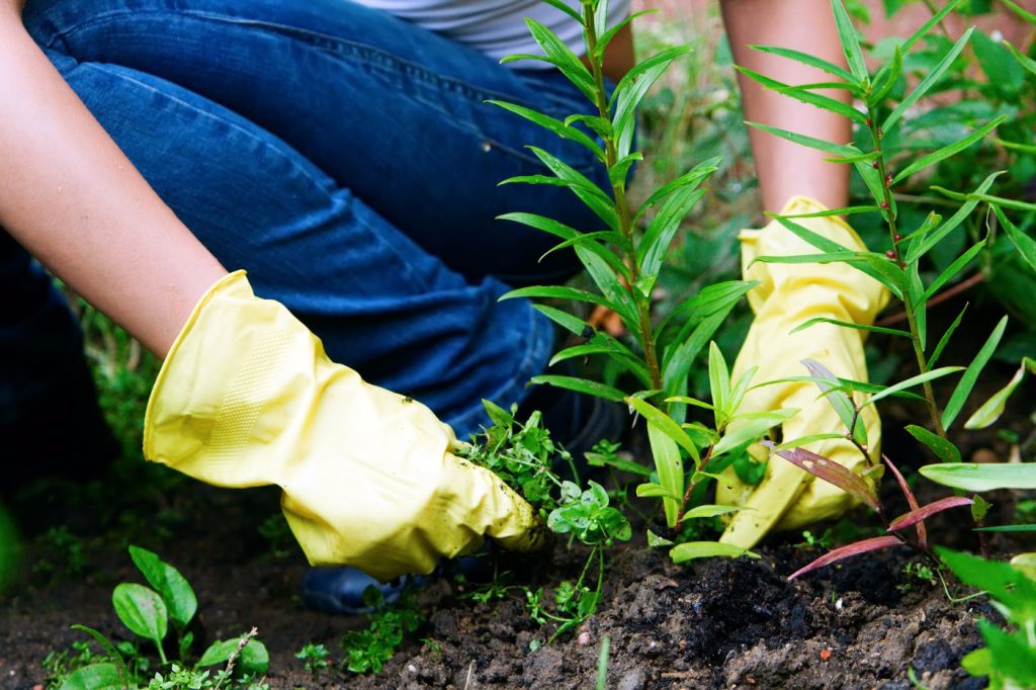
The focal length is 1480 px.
Operator: distance from the yellow rubber glove near (x=321, y=442) to the small plant sprout near (x=156, y=629), in m?
Robot: 0.155
Operator: Can I get the width of the yellow rubber glove near (x=321, y=442), in m?
Robot: 0.090
Operator: Distance of the green plant near (x=553, y=505) relative to the plant stem near (x=901, y=264), in m?
Robot: 0.247
Operator: Tell me how far into the scene the small plant sprout near (x=156, y=629) sits, measured from the camera. (Unit: m)
Robot: 0.897
